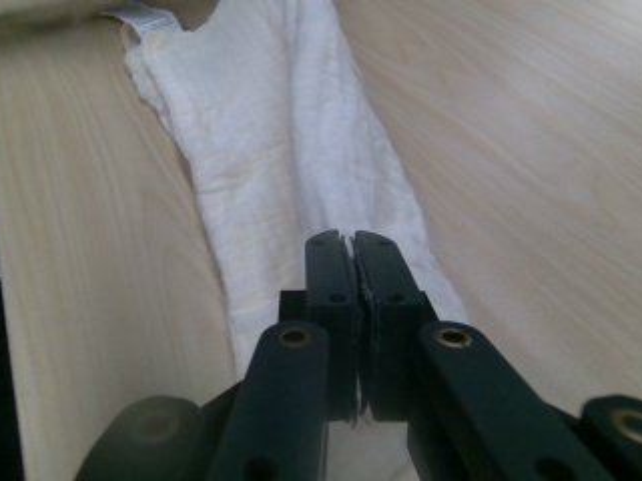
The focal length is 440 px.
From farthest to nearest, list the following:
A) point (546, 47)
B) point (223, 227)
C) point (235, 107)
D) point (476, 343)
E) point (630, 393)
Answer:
1. point (546, 47)
2. point (235, 107)
3. point (223, 227)
4. point (630, 393)
5. point (476, 343)

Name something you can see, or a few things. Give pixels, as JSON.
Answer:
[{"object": "label", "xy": [139, 17]}, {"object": "cloth", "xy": [285, 151]}]

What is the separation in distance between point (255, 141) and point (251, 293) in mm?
86

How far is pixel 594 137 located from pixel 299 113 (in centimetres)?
14.2

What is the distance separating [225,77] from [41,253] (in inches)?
5.34

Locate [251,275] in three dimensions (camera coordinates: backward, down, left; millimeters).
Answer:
(-177, 14, 28)

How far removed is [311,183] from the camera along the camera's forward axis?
0.545 ft

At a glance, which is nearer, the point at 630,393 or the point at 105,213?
the point at 630,393

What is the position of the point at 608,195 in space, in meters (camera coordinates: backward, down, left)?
(-0.191, -0.020, -0.124)

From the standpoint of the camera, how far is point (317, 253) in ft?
0.311

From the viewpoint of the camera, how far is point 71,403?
0.153 meters

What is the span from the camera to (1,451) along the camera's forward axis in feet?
0.732

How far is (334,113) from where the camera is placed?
19.0 centimetres

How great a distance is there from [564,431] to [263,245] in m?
0.145

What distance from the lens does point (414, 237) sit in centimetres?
17.8

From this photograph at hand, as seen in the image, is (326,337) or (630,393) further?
(630,393)

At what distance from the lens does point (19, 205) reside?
0.215m

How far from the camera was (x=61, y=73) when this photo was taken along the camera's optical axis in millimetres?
288
